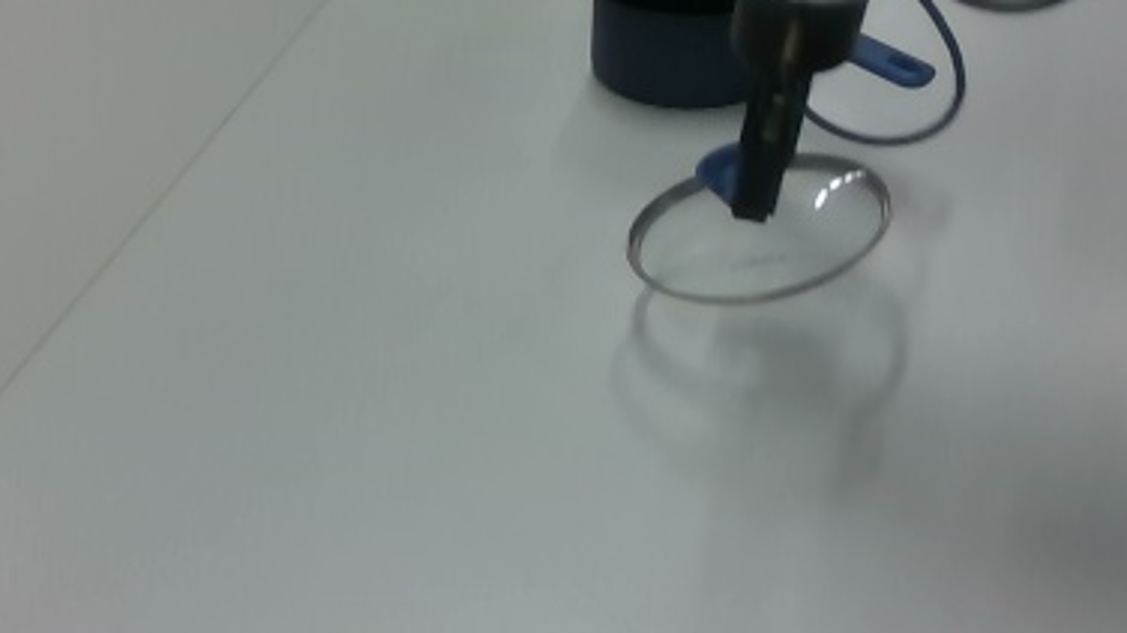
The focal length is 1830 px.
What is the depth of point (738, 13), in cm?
107.9
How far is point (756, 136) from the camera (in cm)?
107.5
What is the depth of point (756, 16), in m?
1.062
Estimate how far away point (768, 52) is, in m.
1.070
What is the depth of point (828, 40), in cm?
105.7
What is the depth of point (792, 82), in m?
1.077
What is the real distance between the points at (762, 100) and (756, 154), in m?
0.032
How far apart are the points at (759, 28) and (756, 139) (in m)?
0.064
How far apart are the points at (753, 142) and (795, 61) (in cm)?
5.2
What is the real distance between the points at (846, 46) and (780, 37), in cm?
4.2
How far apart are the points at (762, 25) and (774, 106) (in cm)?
5.1
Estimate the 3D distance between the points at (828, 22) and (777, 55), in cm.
3.5
